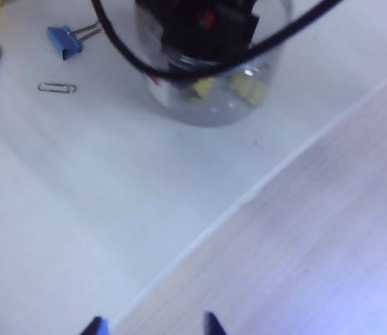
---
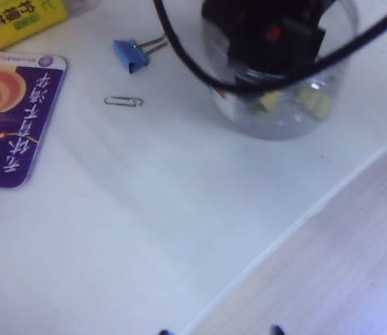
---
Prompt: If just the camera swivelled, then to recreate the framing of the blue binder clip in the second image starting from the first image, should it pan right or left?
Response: left

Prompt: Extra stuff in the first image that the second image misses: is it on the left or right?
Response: right

